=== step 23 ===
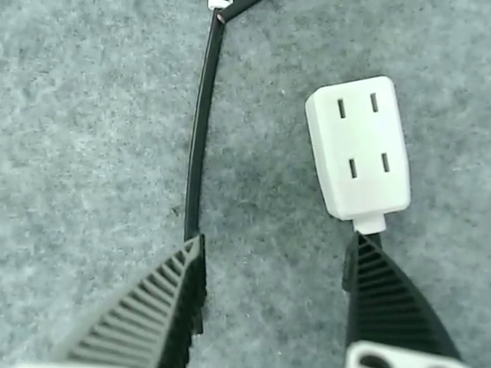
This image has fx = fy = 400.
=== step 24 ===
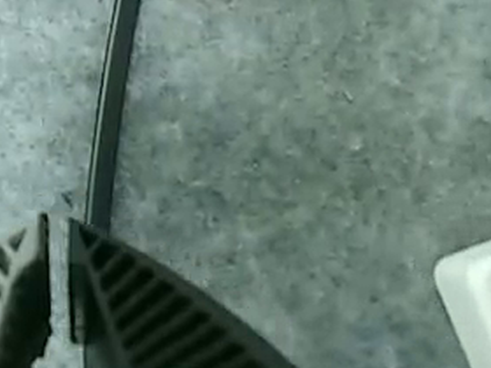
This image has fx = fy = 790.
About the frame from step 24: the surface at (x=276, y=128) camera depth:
0.173 meters
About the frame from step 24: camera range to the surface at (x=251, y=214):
0.172 meters
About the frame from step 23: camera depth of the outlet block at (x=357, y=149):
0.143 meters
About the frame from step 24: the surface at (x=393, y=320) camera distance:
0.173 meters
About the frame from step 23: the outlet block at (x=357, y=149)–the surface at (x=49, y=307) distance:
0.135 meters
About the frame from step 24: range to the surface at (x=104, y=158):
0.167 meters
